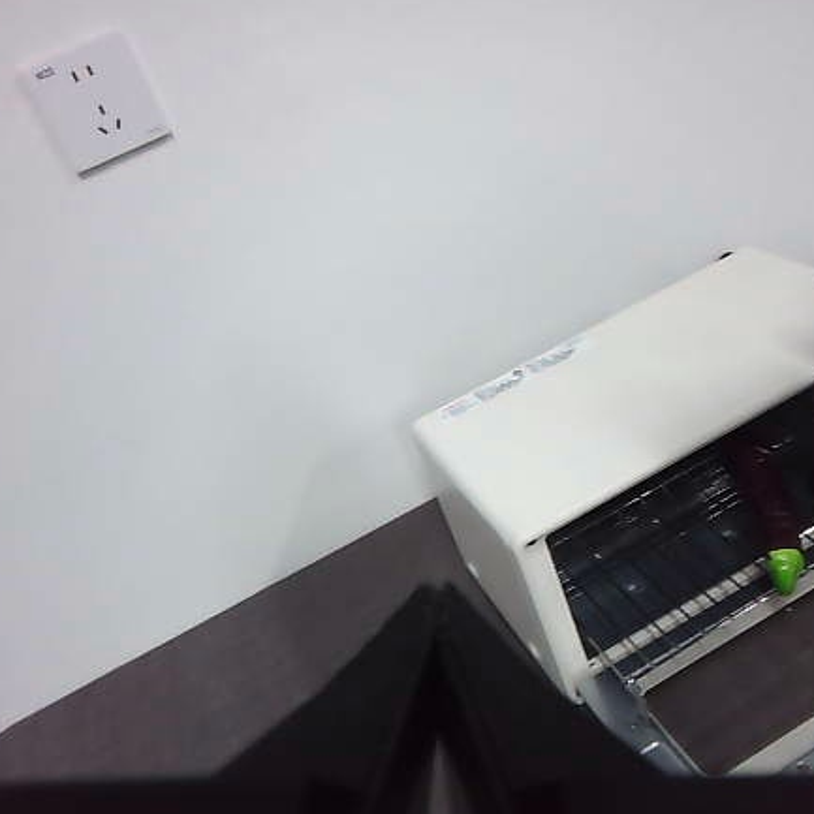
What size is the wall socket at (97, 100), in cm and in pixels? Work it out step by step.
Real span ≈ 8.6 cm
Opposite edges: (48, 125), (144, 77)
Apparent span = √((144 − 48)² + (125 − 77)²) = 107 px
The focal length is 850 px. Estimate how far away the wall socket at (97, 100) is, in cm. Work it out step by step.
Depth = focal length × real span ÷ apparent span = 850 × 8.6 ÷ 107 = 68.3 cm
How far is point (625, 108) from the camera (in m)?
0.870
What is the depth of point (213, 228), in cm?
77.1
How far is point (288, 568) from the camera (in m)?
0.954
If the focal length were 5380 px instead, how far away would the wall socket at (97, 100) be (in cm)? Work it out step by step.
Depth = focal length × real span ÷ apparent span = 5380 × 8.6 ÷ 107 = 432.4 cm
